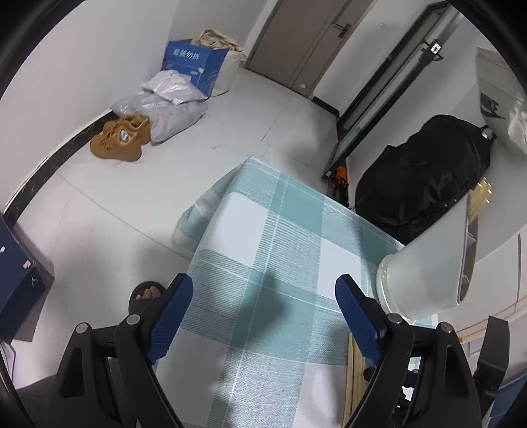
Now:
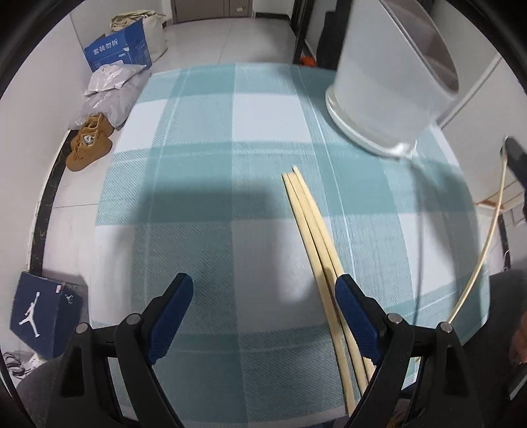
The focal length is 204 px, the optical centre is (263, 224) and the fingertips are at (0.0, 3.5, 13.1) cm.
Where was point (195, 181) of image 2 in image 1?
[287, 324]
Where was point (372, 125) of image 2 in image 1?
[403, 308]
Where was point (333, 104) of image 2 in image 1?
[383, 278]
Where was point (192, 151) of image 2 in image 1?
[286, 292]
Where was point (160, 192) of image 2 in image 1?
[256, 324]
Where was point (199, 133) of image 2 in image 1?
[295, 274]
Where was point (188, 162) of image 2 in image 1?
[282, 302]
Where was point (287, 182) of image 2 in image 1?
[349, 340]
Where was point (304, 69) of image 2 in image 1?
[367, 228]
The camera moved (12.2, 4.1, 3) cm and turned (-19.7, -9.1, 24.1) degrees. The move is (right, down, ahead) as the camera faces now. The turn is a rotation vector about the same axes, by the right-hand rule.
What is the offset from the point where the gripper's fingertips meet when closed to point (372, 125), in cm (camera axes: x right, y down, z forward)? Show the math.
Match in image 1: (403, 308)
Lens distortion: too large to triangulate
Depth ≈ 13.6 cm
Right of the camera ≈ 9.1 cm
Down from the camera ≈ -8.3 cm
From the fingertips = (right, down, depth) - fingertips = (9.1, -8.3, 13.6) - (0.0, 3.5, 13.1) = (9.1, -11.8, 0.5) cm
Between the fingers? no
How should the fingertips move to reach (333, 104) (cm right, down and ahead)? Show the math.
Match in image 1: (383, 278)
Lens distortion: too large to triangulate
Depth ≈ 15.8 cm
Right of the camera ≈ 6.5 cm
Down from the camera ≈ -11.2 cm
From the fingertips = (right, down, depth) - fingertips = (6.5, -11.2, 15.8) - (0.0, 3.5, 13.1) = (6.5, -14.7, 2.7) cm
Between the fingers? no
